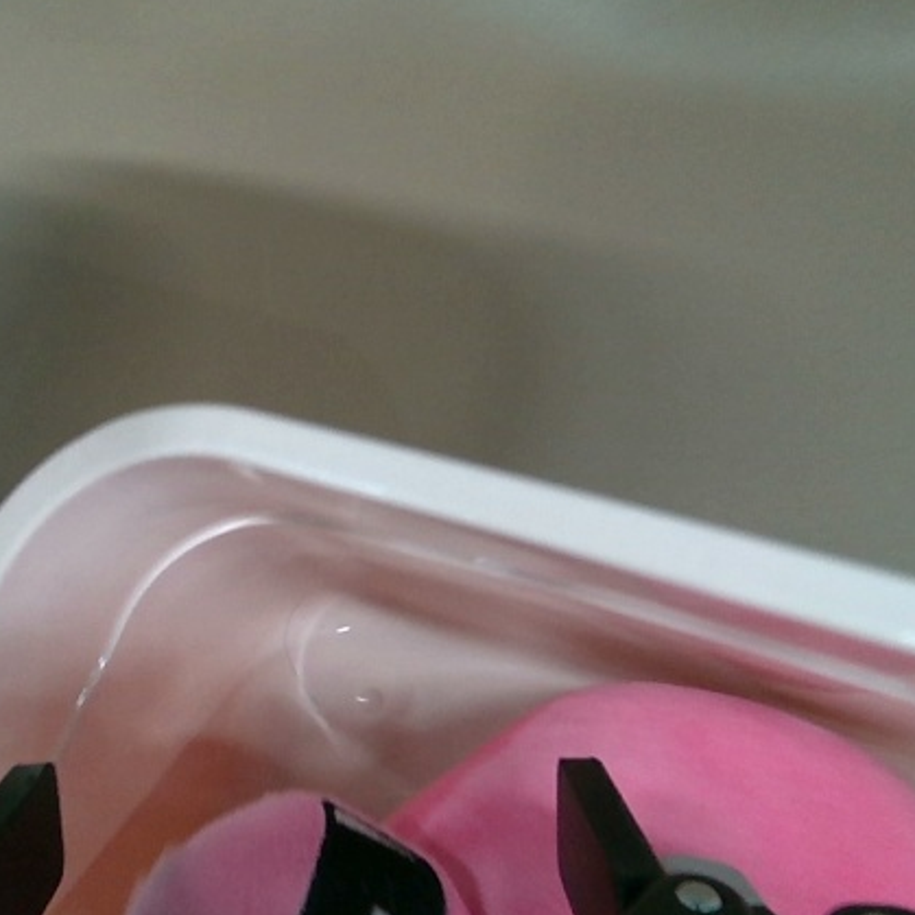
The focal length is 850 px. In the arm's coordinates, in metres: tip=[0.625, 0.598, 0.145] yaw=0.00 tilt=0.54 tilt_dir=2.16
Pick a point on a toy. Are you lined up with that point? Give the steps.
Toy: at (710, 795)
Spot straight below the gripper: (448, 764)
Error right in the image ≈ 0.074 m
Error up in the image ≈ -0.007 m
Image right, in the arm's axes = (cos(yaw), sin(yaw)) = (cos(0.00), sin(0.00)) = (1.000, 0.000)
Image up, in the arm's axes = (-sin(yaw), cos(yaw)) = (0.000, 1.000)
Move = error right × image right + error up × image up = 0.074 × (1.000, 0.000) + (-0.007) × (0.000, 1.000) = (0.074, -0.007) m
New position = tip + move = (0.625, 0.598) + (0.074, -0.007) = (0.699, 0.591) m
Length of the move = √(0.074² + (-0.007)²) = 0.074 m
Lined up (within 0.02 m)? 0.074 ≥ 0.02, so no
